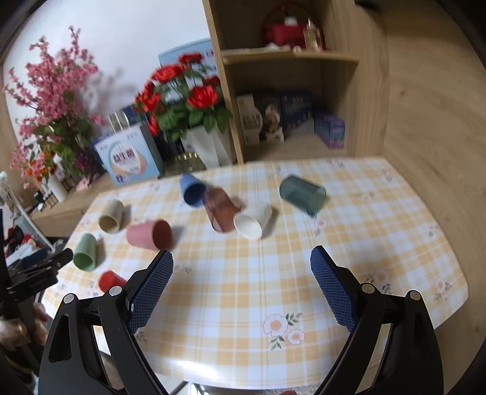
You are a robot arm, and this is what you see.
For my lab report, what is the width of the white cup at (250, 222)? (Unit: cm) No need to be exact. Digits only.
6

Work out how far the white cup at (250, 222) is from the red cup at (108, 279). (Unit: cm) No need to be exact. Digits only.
31

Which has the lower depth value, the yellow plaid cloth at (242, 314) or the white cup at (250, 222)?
yellow plaid cloth

